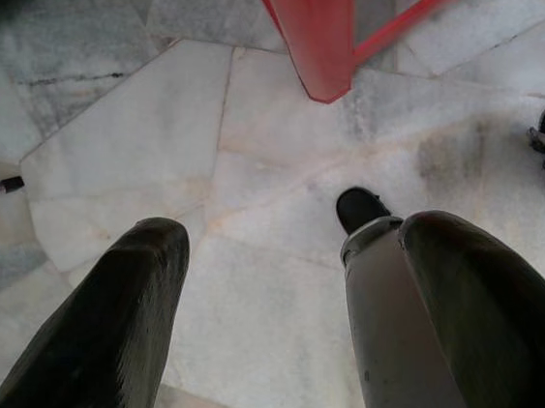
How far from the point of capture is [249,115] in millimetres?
626

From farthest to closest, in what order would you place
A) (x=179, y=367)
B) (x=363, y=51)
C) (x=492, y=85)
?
(x=179, y=367)
(x=492, y=85)
(x=363, y=51)

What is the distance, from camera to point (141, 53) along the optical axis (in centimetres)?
65.2

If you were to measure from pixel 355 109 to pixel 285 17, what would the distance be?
0.951ft

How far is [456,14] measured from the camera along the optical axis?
21.58 inches

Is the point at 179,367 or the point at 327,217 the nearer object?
the point at 327,217

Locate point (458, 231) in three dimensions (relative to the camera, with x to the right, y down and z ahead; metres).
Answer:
(0.040, 0.006, 0.084)

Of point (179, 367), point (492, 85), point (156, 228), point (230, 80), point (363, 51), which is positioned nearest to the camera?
point (156, 228)

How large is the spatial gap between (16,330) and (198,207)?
19.64 inches

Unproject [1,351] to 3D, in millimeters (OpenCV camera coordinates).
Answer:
(-575, 313, 826)

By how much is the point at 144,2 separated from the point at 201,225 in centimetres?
37.7

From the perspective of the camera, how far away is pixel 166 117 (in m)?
0.656

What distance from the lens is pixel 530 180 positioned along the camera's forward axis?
0.549m

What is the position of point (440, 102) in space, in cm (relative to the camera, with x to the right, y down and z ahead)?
(24.2, -14.7, 56.5)

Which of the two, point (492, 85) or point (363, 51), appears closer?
point (363, 51)

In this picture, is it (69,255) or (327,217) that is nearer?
(327,217)

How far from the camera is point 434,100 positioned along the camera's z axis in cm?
56.7

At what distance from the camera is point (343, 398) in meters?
0.648

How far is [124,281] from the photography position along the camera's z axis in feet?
0.218

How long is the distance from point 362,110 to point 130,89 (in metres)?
0.385

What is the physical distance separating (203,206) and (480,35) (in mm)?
484

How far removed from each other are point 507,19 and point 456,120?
0.477 ft

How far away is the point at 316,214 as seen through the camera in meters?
0.624
